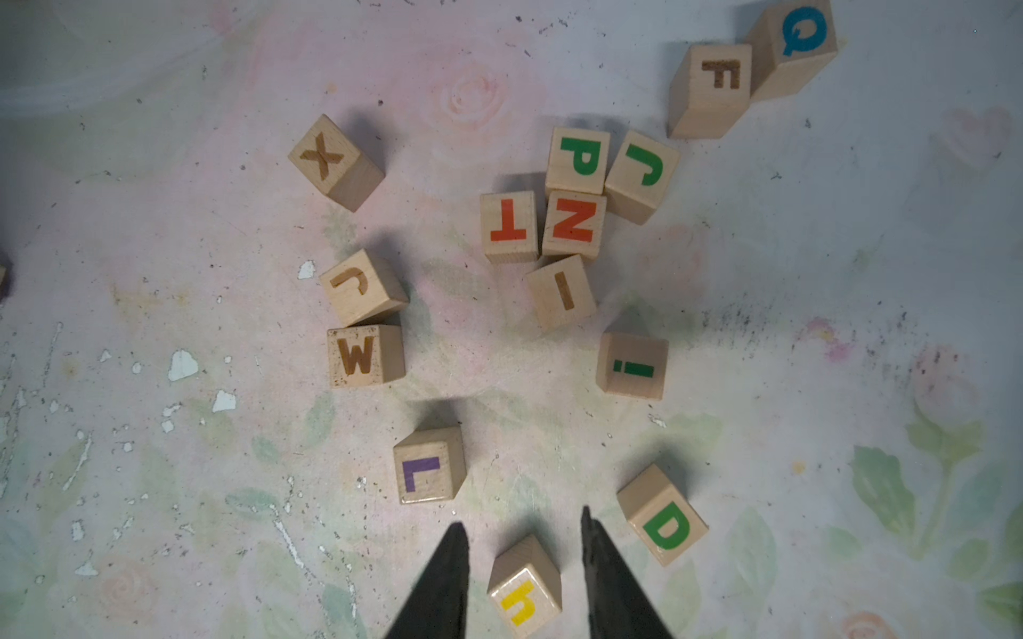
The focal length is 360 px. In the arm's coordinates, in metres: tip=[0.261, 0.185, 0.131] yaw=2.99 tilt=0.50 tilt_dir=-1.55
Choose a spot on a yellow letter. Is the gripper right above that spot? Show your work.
Yellow letter: at (526, 589)
Where the gripper would land: (536, 425)
Error right in the picture: about -0.004 m
Error up in the picture: about -0.073 m
Picture right, in the arm's axes = (cos(yaw), sin(yaw)) = (cos(2.99), sin(2.99)) = (-0.989, 0.151)
Picture up, in the arm's axes = (-sin(yaw), cos(yaw)) = (-0.151, -0.989)
Move = error right * picture right + error up * picture up = -0.004 * (-0.989, 0.151) + (-0.073) * (-0.151, -0.989) = (0.015, 0.072) m
New position = tip + move = (0.261, 0.185) + (0.015, 0.072) = (0.276, 0.257) m
Length of the move = sqrt(0.015^2 + 0.072^2) = 0.074 m
Lined up (within 0.02 m)? 0.074 >= 0.02, so no
